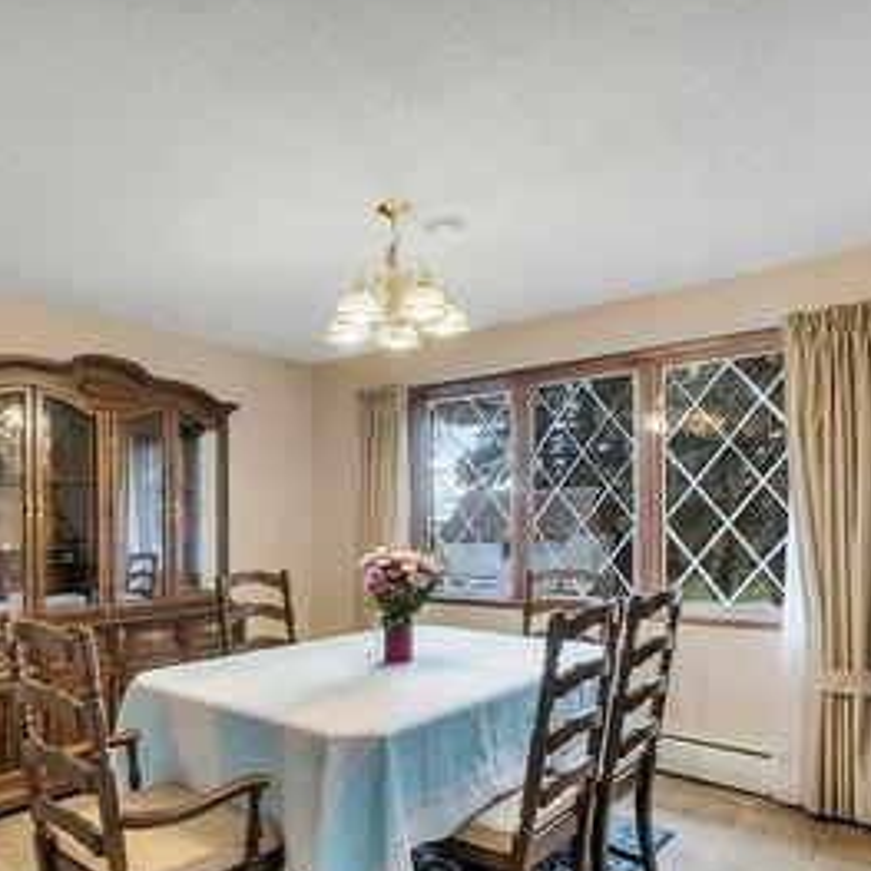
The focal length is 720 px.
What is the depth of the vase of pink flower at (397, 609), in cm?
239.6
